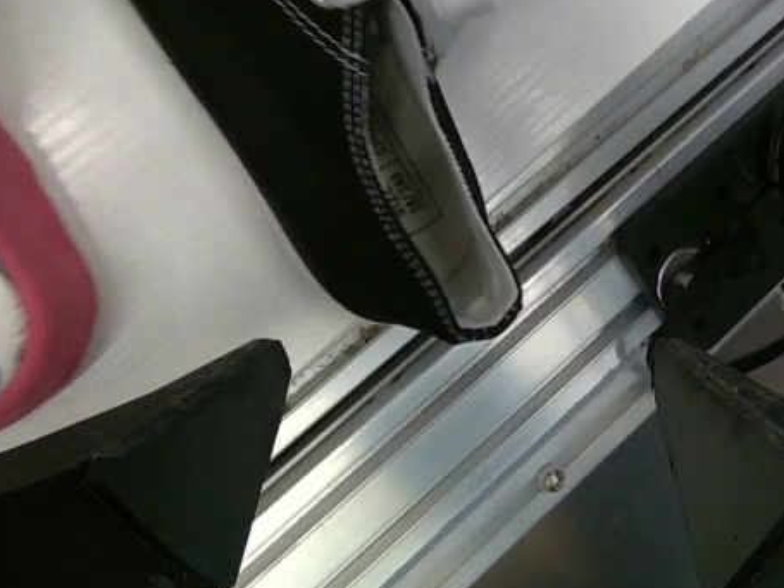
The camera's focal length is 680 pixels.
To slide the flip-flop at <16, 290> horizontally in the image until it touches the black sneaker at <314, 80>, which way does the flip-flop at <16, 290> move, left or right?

right

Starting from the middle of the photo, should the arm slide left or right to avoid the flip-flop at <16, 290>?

right

